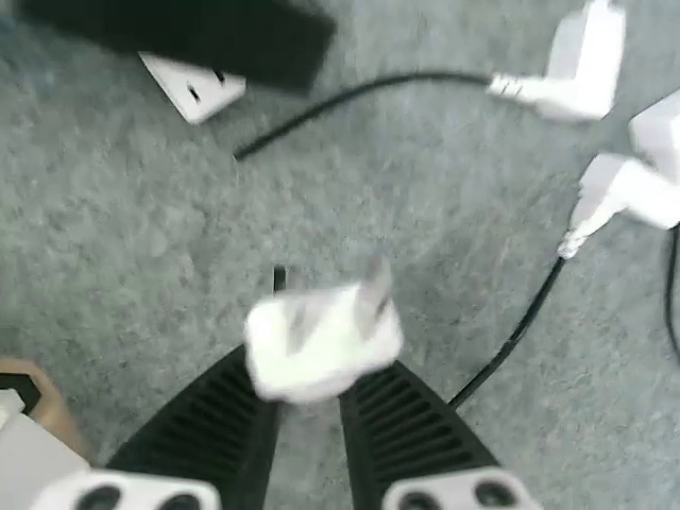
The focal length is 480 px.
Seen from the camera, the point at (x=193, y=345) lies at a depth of 23.5 centimetres.
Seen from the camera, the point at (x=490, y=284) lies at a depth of 27.3 centimetres.
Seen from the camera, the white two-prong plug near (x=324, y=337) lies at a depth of 10.7 centimetres.
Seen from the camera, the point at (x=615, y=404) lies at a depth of 32.3 centimetres.
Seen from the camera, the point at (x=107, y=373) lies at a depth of 22.7 centimetres.
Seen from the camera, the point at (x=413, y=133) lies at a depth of 24.0 centimetres.
